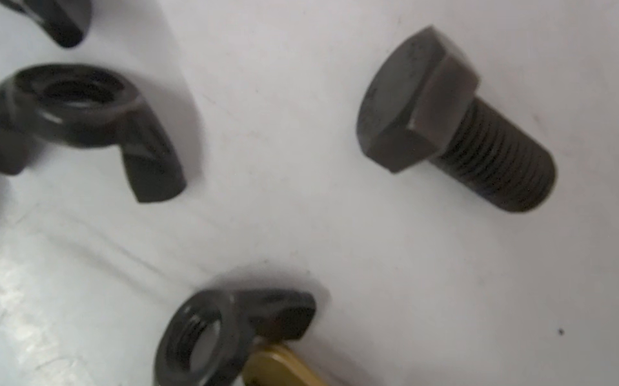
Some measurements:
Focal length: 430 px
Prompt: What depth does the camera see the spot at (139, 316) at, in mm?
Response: 94

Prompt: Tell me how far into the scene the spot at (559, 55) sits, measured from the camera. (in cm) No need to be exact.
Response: 10

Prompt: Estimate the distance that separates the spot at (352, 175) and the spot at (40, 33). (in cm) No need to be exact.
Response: 7

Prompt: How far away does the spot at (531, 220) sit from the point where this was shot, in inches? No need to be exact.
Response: 4

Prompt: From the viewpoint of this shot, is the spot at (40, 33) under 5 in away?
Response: yes

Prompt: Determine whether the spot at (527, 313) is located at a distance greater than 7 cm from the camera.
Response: yes

